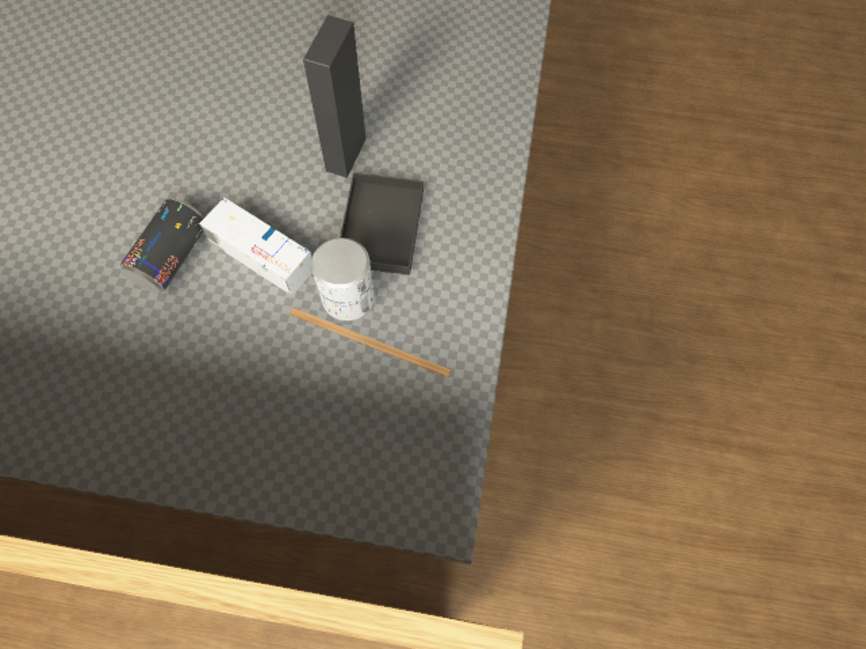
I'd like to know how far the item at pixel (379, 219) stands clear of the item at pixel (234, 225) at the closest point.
3.1 cm
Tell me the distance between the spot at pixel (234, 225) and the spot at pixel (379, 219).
20.8 cm
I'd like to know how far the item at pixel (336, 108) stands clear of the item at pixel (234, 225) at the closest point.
14.3 cm
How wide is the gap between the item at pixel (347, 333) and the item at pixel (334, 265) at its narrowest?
0.8 cm
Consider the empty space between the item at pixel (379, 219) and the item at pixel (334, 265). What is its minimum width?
1.1 cm
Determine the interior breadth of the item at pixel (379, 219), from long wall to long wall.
10.2 cm
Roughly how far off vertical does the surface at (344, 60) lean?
0°
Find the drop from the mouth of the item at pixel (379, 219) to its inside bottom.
2.0 cm
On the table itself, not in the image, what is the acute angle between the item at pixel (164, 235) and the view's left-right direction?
66°
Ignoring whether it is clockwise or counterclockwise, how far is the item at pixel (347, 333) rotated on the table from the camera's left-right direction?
22°
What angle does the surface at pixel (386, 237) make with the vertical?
90°
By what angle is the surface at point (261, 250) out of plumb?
90°
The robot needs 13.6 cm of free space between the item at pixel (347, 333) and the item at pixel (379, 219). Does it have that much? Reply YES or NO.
NO
